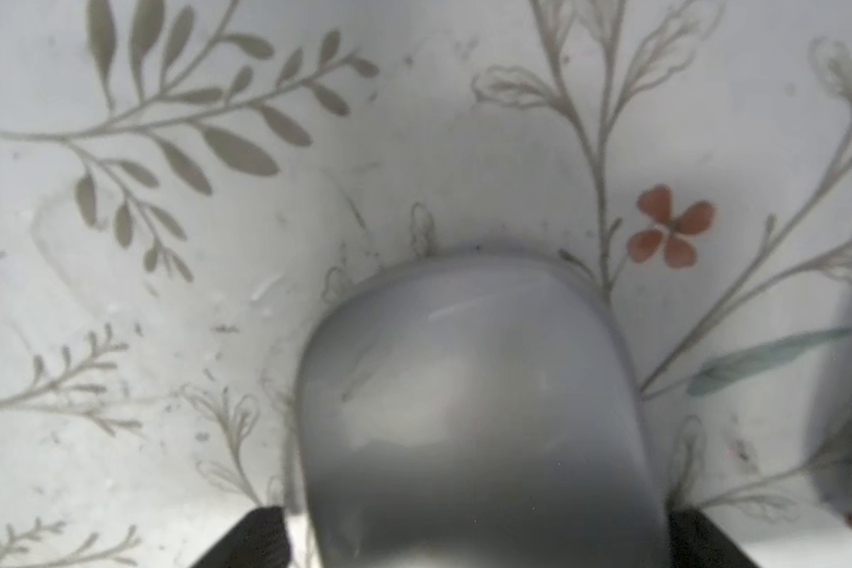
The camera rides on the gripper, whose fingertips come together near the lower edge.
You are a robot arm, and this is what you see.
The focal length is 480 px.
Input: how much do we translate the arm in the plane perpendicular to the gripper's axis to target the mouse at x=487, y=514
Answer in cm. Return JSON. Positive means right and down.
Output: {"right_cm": 0.1, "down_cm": -2.1}
